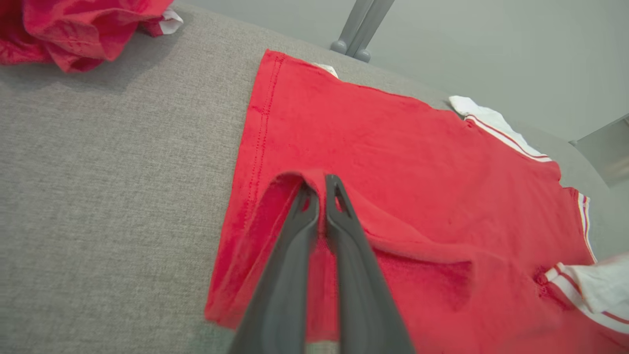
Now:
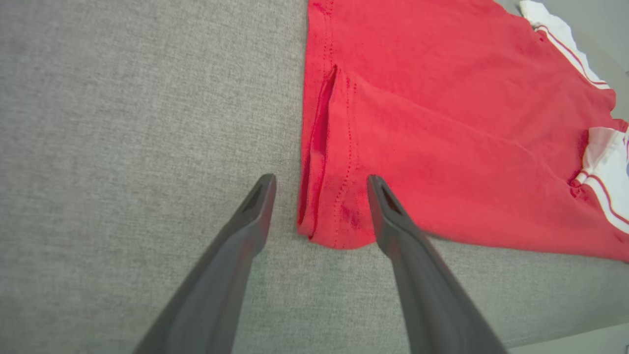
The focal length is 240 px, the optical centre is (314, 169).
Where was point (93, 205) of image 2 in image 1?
out of view
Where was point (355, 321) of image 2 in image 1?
out of view
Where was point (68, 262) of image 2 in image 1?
out of view
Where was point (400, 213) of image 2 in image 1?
on the gripper
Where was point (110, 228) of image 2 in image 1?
out of view
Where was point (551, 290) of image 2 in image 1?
out of view
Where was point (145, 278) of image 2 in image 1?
out of view
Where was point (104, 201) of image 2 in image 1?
out of view
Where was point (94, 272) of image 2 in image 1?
out of view
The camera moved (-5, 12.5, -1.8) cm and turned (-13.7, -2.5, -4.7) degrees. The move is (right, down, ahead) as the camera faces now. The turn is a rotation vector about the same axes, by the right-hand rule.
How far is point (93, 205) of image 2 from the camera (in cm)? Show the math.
Match in image 1: out of view, so can't triangulate
Depth ≈ 10.5 cm
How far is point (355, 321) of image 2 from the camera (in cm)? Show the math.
Match in image 1: out of view, so can't triangulate
Depth ≈ 14.1 cm
